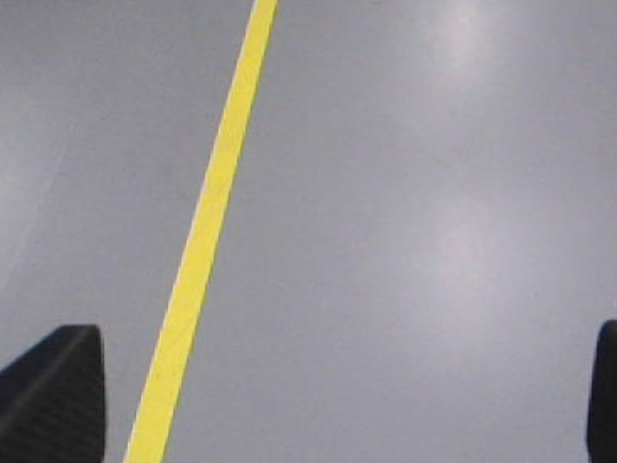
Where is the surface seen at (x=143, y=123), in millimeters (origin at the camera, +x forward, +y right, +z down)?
(1676, -329, -217)

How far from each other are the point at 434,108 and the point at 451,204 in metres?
0.281

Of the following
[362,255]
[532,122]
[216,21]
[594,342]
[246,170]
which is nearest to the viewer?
[594,342]

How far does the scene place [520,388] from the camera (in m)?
1.300

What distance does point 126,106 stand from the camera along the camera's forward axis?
1710 millimetres

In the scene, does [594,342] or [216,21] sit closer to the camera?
[594,342]

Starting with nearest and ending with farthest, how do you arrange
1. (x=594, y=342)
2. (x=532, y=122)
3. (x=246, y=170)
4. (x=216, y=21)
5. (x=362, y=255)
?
(x=594, y=342)
(x=362, y=255)
(x=246, y=170)
(x=532, y=122)
(x=216, y=21)

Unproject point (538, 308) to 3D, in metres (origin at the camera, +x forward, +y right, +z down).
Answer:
(1.403, 0.390, 0.131)

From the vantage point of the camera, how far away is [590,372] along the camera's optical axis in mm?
1081

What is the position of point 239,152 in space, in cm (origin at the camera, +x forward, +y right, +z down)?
(163.1, -13.5, -15.6)

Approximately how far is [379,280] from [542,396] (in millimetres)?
326

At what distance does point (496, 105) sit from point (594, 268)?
0.458 m

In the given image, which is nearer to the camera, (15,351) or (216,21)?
(15,351)

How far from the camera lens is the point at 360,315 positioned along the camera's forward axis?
1382mm

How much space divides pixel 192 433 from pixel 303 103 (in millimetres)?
766

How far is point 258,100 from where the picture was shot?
173.5 cm

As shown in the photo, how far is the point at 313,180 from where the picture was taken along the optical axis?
1586 mm

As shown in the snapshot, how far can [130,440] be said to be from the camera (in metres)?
0.996

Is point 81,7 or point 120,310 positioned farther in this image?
point 81,7

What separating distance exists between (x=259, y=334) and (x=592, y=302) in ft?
1.864

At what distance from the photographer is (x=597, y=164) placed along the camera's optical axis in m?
1.647

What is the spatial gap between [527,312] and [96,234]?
0.753 metres

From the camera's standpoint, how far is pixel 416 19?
1.959 metres
